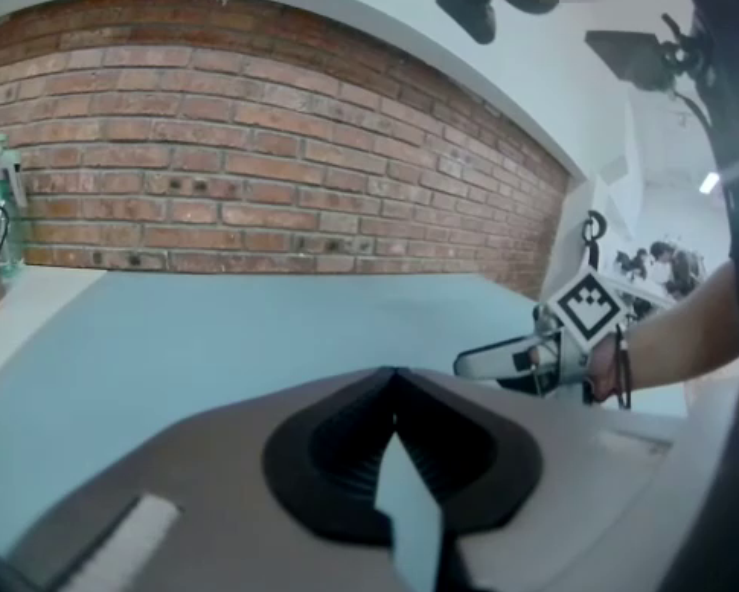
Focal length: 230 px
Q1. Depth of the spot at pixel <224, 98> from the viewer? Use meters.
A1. 0.34 meters

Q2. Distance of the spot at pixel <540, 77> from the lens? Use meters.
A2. 0.49 meters

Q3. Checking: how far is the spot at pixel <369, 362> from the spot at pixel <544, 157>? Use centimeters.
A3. 131 centimeters

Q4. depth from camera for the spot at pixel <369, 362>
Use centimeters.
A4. 37 centimeters

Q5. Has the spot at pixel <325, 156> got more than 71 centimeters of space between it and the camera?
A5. No

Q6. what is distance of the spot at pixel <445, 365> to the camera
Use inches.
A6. 15 inches

